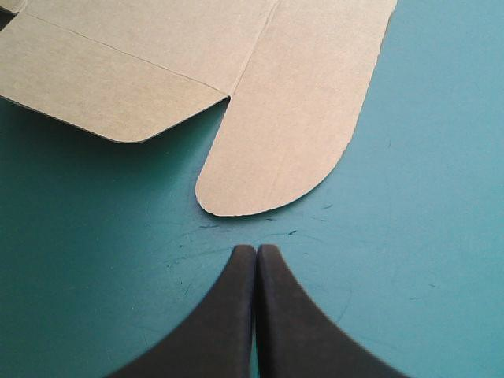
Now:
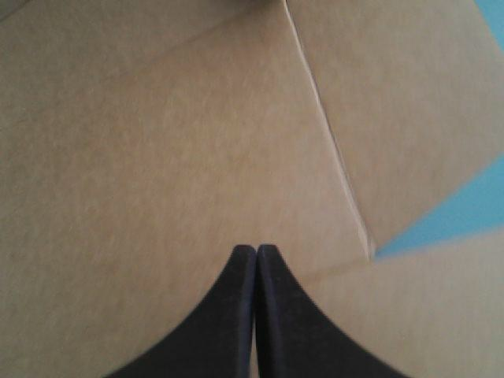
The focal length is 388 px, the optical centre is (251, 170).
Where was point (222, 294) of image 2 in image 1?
on the gripper
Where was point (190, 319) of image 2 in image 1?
on the gripper
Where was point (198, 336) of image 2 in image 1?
on the gripper
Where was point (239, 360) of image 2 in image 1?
on the gripper
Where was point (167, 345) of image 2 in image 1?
on the gripper
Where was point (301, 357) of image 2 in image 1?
on the gripper
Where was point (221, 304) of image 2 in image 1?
on the gripper
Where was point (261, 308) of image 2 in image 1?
on the gripper
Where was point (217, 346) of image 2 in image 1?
on the gripper
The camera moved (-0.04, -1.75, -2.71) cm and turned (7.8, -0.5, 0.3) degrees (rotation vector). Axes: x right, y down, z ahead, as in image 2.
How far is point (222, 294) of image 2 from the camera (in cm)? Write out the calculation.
Same point in image 1: it moves with the camera, so can't triangulate
Depth ~ 8.9 cm
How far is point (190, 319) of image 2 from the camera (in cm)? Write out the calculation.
Same point in image 1: it moves with the camera, so can't triangulate
Depth ~ 7.8 cm
